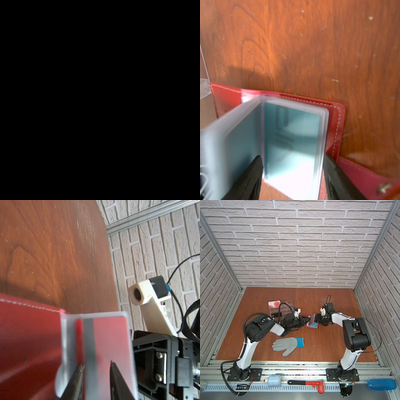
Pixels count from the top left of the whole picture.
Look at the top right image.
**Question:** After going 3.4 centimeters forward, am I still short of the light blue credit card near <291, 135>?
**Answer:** No

